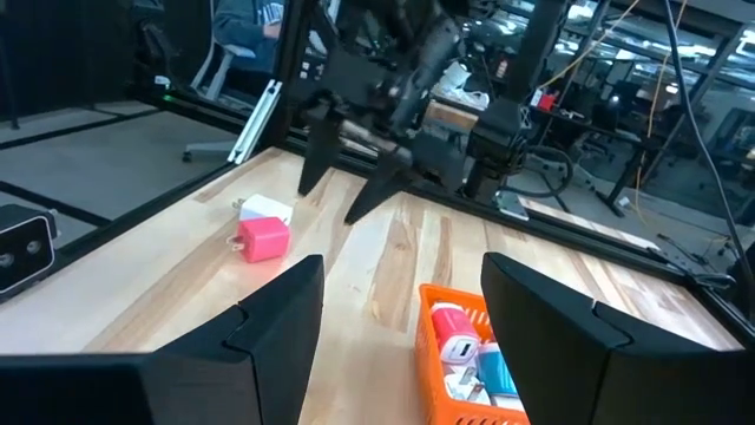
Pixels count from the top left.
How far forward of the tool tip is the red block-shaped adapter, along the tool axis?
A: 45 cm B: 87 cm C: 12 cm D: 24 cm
D: 24 cm
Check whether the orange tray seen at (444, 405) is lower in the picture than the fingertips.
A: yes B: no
A: yes
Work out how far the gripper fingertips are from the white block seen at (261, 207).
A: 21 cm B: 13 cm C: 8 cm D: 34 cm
D: 34 cm
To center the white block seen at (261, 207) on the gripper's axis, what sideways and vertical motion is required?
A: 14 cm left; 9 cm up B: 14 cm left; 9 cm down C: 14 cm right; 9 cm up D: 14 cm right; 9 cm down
B: 14 cm left; 9 cm down
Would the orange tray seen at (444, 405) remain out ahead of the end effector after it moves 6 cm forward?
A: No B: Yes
B: Yes
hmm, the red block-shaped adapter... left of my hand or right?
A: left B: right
A: left
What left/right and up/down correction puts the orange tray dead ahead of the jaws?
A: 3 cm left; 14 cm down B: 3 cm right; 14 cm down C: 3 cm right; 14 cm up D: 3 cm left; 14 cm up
B: 3 cm right; 14 cm down
